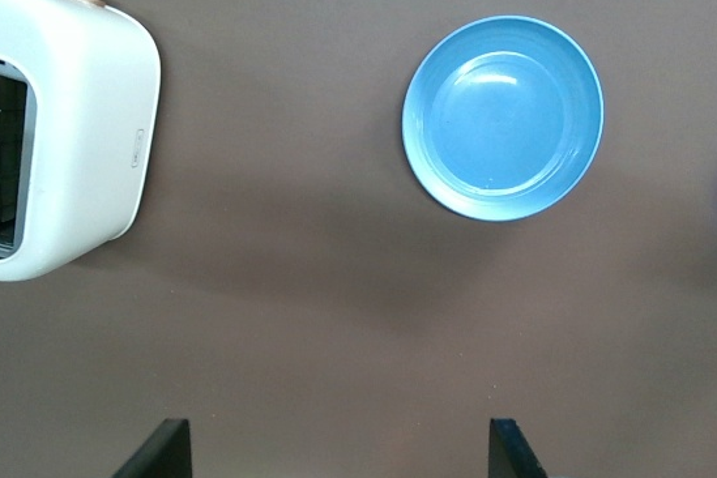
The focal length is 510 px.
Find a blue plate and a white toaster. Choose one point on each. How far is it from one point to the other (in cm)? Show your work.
Blue plate: at (504, 109), depth ≈ 51.3 cm
White toaster: at (58, 72), depth ≈ 35.1 cm
Gap in the image plane ≈ 35.4 cm
Depth gap = 51.3 - 35.1 = 16.2 cm
Total distance = sqrt(gap in the image plane^2 + depth gap^2) = sqrt(35.4^2 + 16.2^2) = 38.9 cm
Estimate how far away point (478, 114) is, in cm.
51.4
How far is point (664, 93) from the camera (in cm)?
51.6
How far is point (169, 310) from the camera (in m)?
0.58
